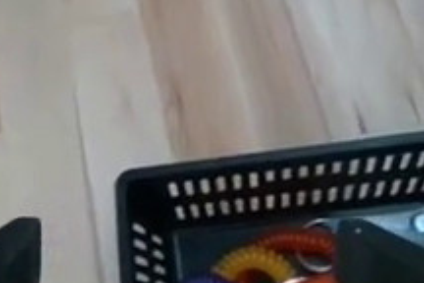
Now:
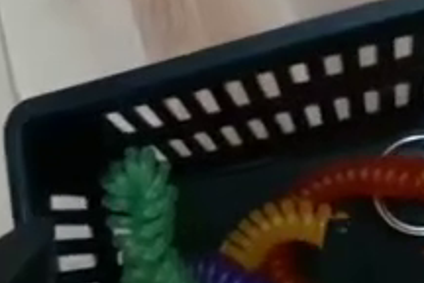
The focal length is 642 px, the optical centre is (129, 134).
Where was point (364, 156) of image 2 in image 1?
[293, 227]
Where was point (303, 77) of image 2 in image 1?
[271, 178]
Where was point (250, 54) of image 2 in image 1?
[249, 161]
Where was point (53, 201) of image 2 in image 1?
[134, 226]
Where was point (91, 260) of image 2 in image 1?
[146, 262]
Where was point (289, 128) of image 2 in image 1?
[256, 207]
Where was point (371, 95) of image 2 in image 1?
[301, 193]
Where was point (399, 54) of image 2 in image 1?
[317, 173]
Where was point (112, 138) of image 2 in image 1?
[165, 197]
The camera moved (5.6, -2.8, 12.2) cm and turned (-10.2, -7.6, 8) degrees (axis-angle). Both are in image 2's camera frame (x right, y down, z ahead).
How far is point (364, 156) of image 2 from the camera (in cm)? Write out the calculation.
Same point in image 1: (293, 227)
Lens distortion: small
Corrected for the turn = (293, 227) rotated by (10.2, 7.6, -8) degrees = (390, 83)
Disparity in y = 83 - 156 = -73 px
Pixels from centre = 83 - 134 = -51 px
Depth = (focal length · move down - pixels from centre · move ahead) / disparity = (642 · (-2.8) - (-51) · 12.2) / (-73) = (-1797.6 - (-622.2)) / (-73) = -1175.4 / (-73) = 16.1 cm
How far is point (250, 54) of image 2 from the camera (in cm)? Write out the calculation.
Same point in image 1: (249, 161)
Lens distortion: small
Corrected for the turn = (249, 161) rotated by (10.2, 7.6, -8) degrees = (336, 21)
Disparity in x = 336 - 250 = 86 px
Pixels from centre = 336 - 129 = 207 px
Depth = (focal length · move right - pixels from centre · move ahead) / disparity = (642 · 5.6 - 207 · 12.2) / 86 = (3595.2 - 2525.4) / 86 = 1069.8 / 86 = 12.4 cm
